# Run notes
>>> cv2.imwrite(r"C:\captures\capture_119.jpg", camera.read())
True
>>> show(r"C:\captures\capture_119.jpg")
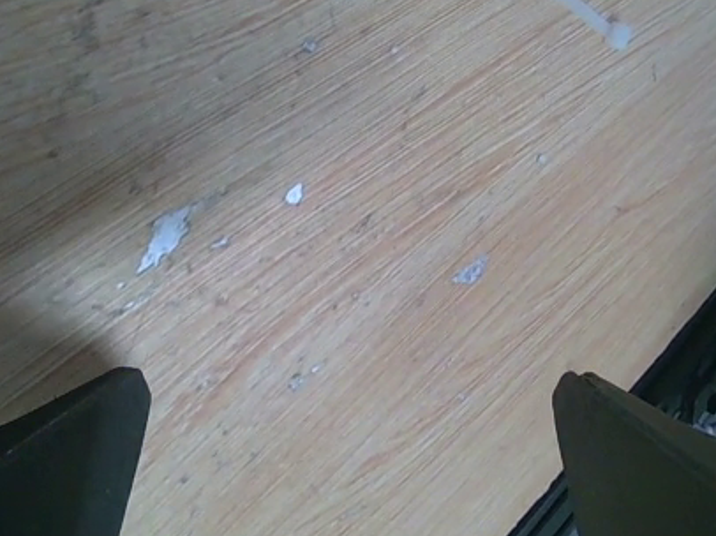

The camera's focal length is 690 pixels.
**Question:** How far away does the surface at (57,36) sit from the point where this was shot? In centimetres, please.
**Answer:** 12.3 cm

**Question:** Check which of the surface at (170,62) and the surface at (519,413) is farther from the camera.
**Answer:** The surface at (519,413)

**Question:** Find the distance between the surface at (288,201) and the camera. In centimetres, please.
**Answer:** 17.2 cm

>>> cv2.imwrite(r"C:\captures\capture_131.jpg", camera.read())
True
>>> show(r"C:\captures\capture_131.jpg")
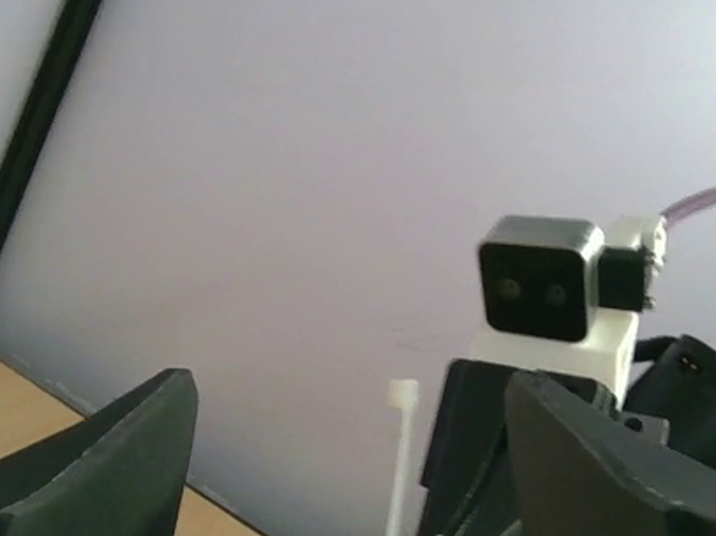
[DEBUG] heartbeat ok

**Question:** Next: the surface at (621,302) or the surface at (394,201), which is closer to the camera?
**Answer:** The surface at (621,302)

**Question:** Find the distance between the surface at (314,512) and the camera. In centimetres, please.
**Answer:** 79.8 cm

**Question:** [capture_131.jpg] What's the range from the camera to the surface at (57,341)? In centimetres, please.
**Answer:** 84.4 cm

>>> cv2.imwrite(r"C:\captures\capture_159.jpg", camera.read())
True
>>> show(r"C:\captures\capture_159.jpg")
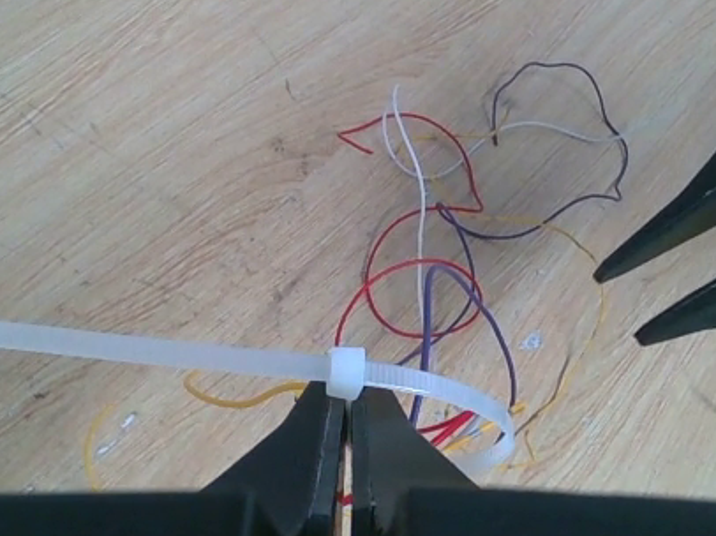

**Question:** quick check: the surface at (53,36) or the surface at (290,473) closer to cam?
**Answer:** The surface at (290,473)

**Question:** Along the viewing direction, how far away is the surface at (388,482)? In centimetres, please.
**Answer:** 8.3 cm

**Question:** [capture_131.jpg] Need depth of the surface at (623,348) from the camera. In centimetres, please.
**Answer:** 25.1 cm

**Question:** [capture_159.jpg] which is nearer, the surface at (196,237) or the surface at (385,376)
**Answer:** The surface at (385,376)

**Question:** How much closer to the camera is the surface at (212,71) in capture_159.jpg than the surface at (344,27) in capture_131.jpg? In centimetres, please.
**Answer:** 30.6 cm

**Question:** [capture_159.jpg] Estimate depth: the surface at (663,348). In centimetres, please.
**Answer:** 41.6 cm

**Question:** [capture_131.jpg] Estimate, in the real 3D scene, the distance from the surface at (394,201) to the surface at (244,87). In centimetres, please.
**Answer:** 20.6 cm

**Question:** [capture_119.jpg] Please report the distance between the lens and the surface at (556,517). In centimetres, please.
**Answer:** 36.5 cm

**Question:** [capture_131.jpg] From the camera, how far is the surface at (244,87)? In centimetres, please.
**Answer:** 75.7 cm

